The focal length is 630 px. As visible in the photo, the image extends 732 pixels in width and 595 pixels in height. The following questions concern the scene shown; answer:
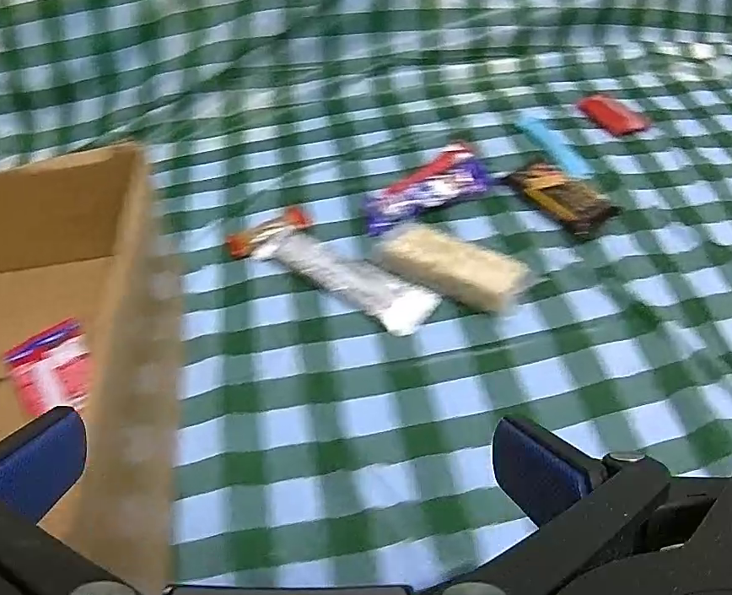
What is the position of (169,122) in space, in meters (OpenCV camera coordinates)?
(-0.219, -0.197, 0.670)

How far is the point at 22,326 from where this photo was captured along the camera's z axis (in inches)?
17.65

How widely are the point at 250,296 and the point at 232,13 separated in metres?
0.360

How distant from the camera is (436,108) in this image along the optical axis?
2.226ft

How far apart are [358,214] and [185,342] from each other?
0.630ft

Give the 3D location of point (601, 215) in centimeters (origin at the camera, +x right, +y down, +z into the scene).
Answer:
(20.2, -6.7, 50.8)

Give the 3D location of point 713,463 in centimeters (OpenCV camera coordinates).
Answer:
(21.8, 10.3, 33.9)

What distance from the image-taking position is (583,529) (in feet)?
0.242

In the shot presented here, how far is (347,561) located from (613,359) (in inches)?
8.74

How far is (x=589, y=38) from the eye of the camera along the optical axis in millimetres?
720

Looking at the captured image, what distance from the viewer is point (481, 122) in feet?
2.124

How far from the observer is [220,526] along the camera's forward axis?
1.140ft

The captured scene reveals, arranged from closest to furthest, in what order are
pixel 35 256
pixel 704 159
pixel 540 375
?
1. pixel 540 375
2. pixel 35 256
3. pixel 704 159

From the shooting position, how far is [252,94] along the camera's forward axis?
690 millimetres

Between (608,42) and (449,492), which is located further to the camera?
(608,42)

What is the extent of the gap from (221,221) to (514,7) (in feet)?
1.448

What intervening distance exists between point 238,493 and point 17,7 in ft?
2.032

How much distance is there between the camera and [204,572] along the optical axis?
0.326 m

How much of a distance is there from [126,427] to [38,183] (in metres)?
0.252

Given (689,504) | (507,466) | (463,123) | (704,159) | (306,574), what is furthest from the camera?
(463,123)

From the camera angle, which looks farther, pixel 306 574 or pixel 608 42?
pixel 608 42

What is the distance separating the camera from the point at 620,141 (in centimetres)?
60.3
